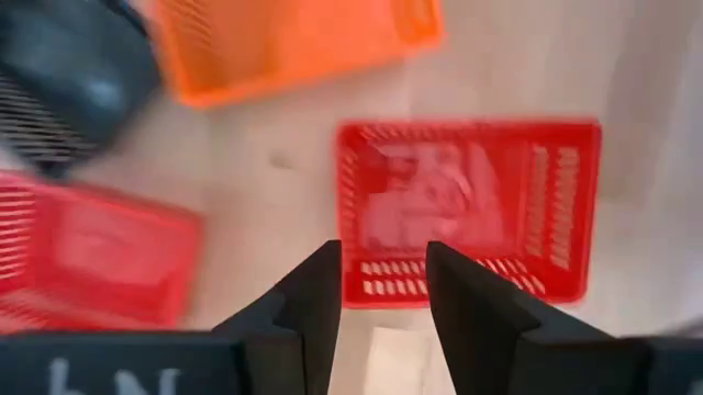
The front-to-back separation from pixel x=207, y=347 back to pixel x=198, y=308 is 0.204 metres.
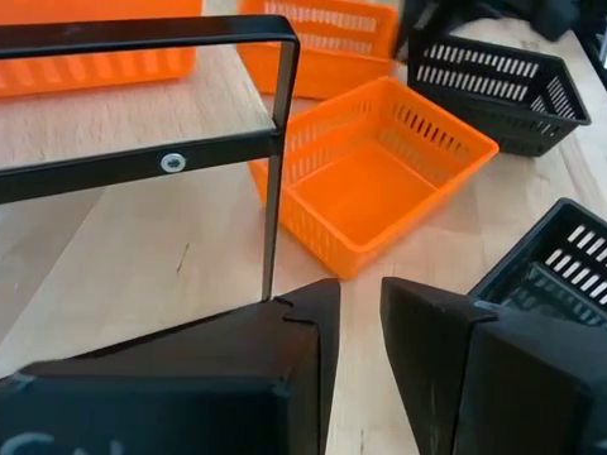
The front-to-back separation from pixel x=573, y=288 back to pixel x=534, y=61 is 0.115 metres.
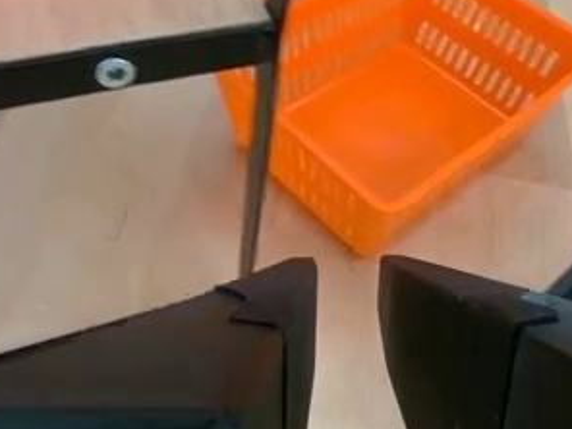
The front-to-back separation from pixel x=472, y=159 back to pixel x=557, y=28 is 0.048 metres.
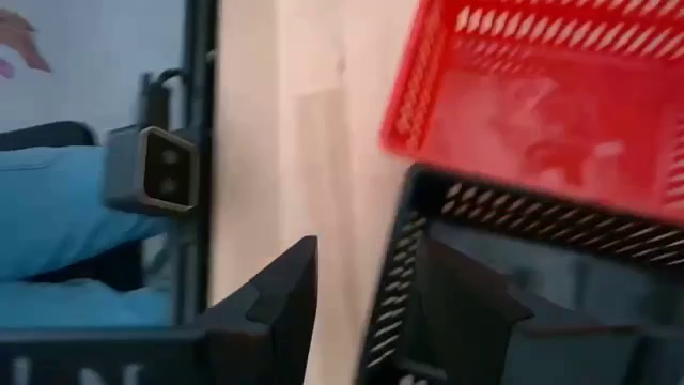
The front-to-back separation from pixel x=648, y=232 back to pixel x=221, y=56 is 0.110 metres.
